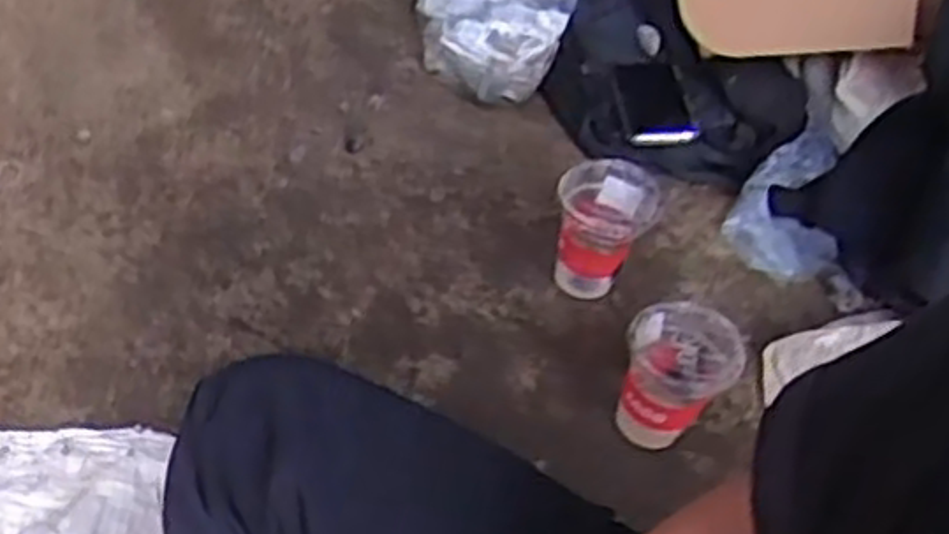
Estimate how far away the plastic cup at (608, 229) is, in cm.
107.4
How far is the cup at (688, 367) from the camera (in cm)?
96.2
